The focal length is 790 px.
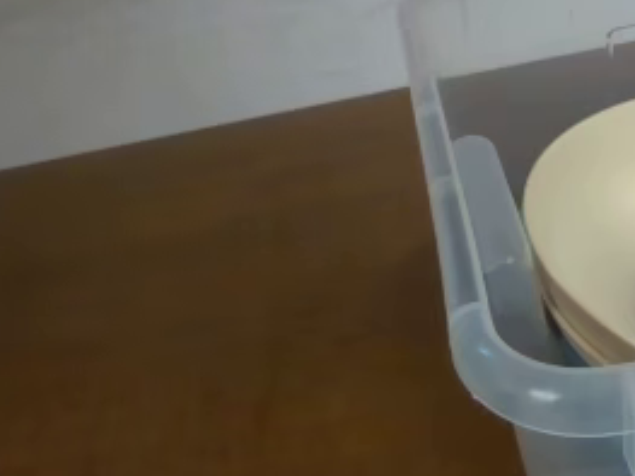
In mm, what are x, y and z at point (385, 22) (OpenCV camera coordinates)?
(52, -163, 584)

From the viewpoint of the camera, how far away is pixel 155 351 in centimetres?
41.3

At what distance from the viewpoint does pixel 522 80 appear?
390 mm

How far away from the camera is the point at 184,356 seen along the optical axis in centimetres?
40.3

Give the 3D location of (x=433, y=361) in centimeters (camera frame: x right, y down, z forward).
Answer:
(5.3, 5.5, 35.6)

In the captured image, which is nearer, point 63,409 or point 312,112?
point 63,409

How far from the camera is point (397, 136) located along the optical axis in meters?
0.544

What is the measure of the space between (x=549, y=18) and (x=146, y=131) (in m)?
0.367

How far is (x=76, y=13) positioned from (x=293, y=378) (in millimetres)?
364

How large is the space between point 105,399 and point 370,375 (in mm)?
131

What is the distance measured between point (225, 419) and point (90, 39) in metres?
0.361

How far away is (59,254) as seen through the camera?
0.520m

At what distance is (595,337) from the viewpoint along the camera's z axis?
0.791 ft

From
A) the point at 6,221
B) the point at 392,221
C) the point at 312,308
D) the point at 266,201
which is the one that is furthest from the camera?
the point at 6,221

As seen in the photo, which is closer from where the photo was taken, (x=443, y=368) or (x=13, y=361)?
(x=443, y=368)

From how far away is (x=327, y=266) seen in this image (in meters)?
0.437

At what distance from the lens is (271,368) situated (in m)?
0.380

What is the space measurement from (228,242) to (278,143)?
0.125 metres

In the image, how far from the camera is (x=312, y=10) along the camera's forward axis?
582 mm

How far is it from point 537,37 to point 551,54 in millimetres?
12

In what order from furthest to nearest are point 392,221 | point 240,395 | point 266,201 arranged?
point 266,201, point 392,221, point 240,395

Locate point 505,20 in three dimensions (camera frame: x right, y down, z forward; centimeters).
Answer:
(9.2, -10.7, 37.4)

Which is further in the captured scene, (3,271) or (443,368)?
(3,271)
